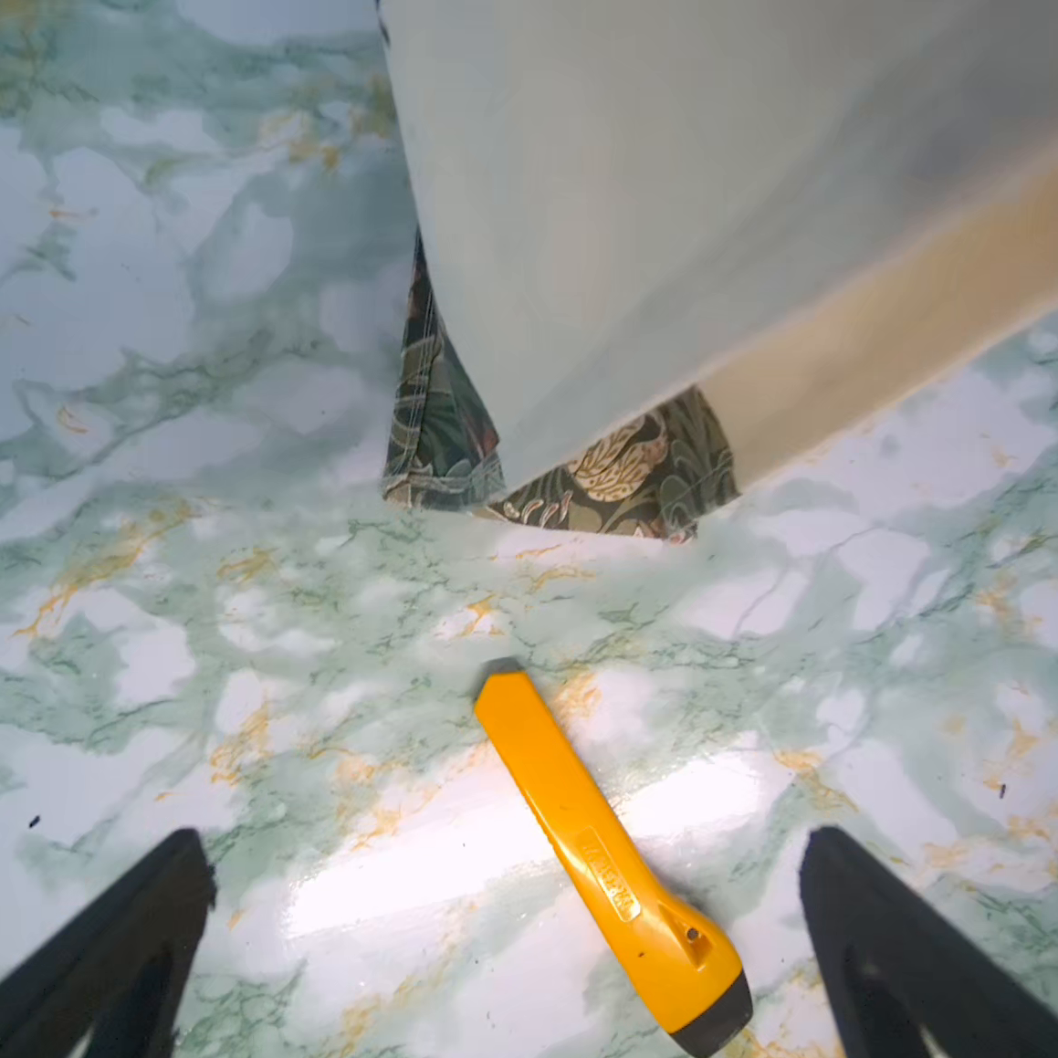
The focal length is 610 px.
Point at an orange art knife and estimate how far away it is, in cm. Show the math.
Pixel: (609, 857)
Edge pixels: (490, 676), (731, 1038)
Span in pixels = √((731 - 490)² + (1038 - 676)²) = 435 px
True span ≈ 15.6 cm
Distance from the camera = focal length × true span / span in pixels = 610 × 15.6 / 435 = 21.9 cm
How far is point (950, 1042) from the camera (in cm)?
6.6
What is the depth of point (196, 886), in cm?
9.5
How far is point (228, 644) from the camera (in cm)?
23.0
